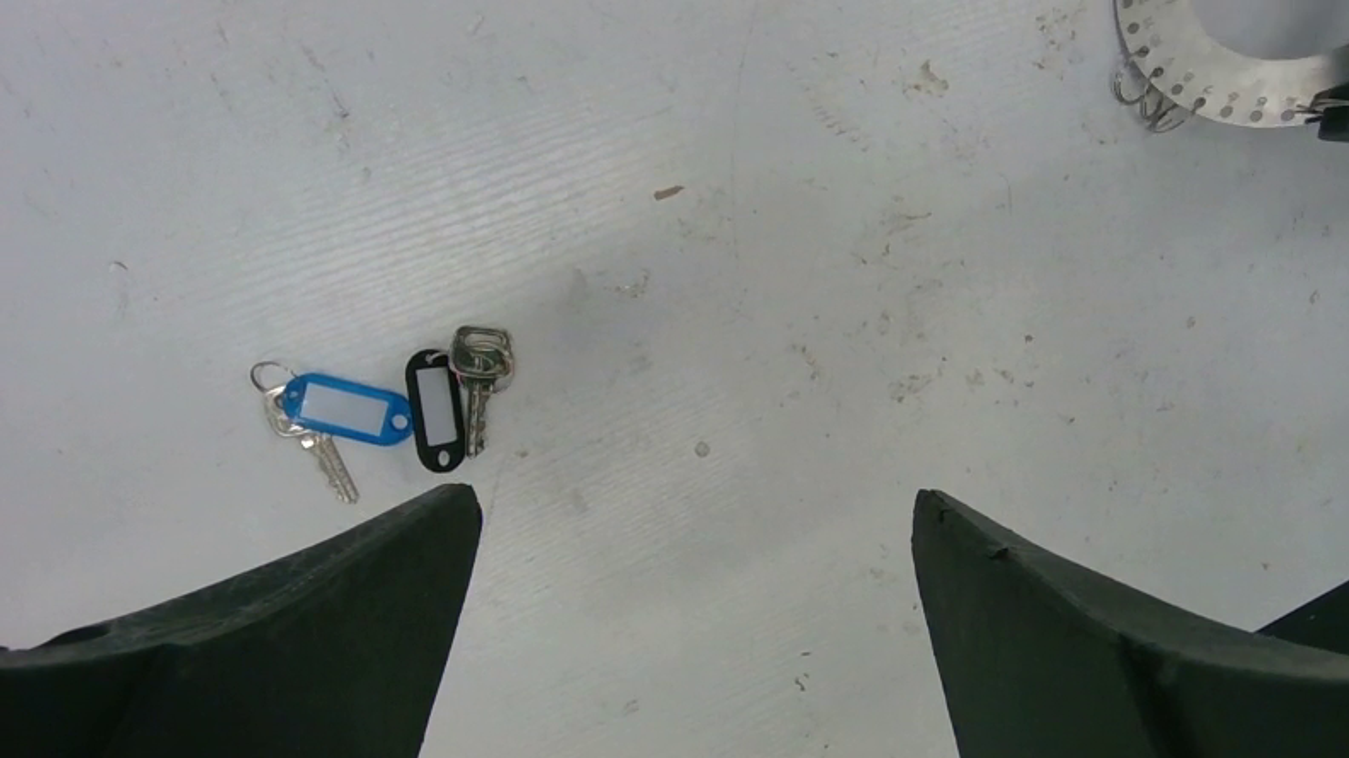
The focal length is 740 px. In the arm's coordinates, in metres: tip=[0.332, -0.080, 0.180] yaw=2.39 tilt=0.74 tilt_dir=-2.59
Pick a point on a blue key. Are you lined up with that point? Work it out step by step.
Blue key: pixel (338, 407)
Spot straight below the gripper: (615, 389)
Gap right in the picture ~ -0.109 m
Gap up in the picture ~ -0.005 m
Picture right, in the arm's axes = (cos(yaw), sin(yaw)) = (cos(2.39), sin(2.39)) = (-0.731, 0.683)
Picture up, in the arm's axes = (-sin(yaw), cos(yaw)) = (-0.683, -0.731)
Move = gap right * picture right + gap up * picture up = -0.109 * (-0.731, 0.683) + (-0.005) * (-0.683, -0.731) = (0.083, -0.071) m
Target = tip + move = (0.332, -0.080) + (0.083, -0.071) = (0.415, -0.151) m
Length of the move = sqrt(0.083**2 + (-0.071)**2) = 0.109 m
Lined up (within 0.02 m)? 0.109 >= 0.02, so no
